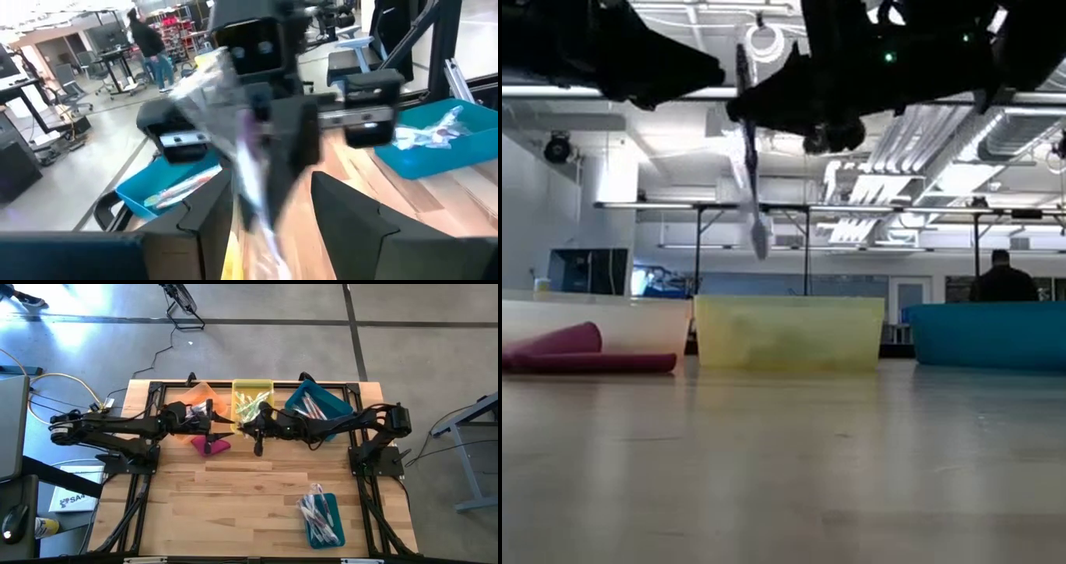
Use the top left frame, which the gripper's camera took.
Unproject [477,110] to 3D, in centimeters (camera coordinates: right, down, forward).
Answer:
(41.3, -5.8, 45.3)

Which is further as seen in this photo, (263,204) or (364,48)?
(364,48)

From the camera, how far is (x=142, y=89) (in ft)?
18.740

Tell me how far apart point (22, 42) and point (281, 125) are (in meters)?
5.793

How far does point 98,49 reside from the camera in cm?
502.5

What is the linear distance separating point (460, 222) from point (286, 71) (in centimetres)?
34.4

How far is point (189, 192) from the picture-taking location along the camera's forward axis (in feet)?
1.726

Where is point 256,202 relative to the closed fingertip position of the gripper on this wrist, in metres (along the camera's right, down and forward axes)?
(-0.007, 0.011, 0.017)

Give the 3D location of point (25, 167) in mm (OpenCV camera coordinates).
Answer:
(-2517, 286, 2783)

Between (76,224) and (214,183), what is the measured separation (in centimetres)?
245.6

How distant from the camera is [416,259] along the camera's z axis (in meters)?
0.049

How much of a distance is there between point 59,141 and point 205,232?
14.907 ft

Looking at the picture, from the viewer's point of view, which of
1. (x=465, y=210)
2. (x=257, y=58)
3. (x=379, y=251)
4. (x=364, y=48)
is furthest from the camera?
(x=364, y=48)

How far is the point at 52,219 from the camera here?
216.3 centimetres

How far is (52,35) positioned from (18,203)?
3.451 metres

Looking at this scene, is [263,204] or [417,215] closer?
[263,204]

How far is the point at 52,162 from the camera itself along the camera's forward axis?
3.325 meters

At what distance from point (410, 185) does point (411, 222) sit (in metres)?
0.424

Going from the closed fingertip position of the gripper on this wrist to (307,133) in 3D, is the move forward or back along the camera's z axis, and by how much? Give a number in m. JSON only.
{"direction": "forward", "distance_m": 0.056}

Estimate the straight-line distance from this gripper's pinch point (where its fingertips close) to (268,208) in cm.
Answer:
2.5

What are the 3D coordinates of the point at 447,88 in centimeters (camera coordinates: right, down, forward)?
(45.8, -12.5, 58.0)

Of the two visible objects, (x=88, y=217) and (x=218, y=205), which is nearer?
(x=218, y=205)

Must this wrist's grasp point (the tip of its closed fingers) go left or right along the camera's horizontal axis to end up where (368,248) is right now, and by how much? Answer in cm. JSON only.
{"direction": "right", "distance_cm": 2.1}

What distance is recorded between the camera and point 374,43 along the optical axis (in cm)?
183.4

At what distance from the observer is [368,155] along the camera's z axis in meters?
0.514

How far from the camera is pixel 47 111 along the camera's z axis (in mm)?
4214

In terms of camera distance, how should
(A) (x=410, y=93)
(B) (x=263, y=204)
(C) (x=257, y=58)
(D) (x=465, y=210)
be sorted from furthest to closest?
(A) (x=410, y=93) → (D) (x=465, y=210) → (C) (x=257, y=58) → (B) (x=263, y=204)
